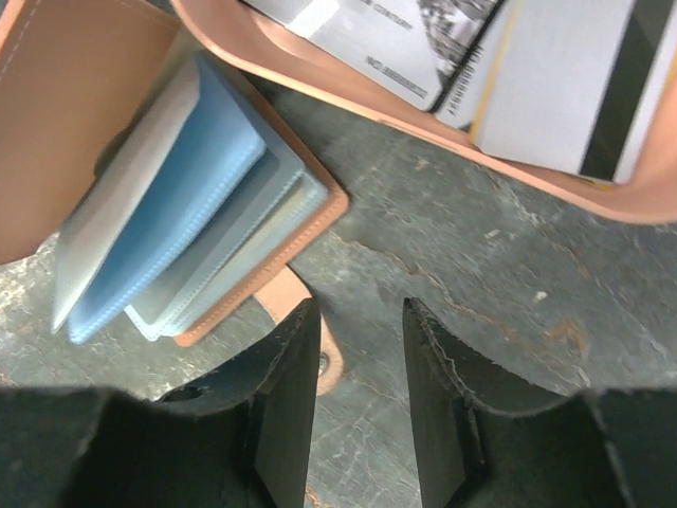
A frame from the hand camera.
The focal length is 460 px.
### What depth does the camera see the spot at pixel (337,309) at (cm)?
20.1 cm

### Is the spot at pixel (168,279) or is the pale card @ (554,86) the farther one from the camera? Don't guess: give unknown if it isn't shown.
The spot at pixel (168,279)

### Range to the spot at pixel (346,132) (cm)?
18.1 cm

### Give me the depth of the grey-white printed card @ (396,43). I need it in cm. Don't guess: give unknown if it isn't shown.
16.1 cm

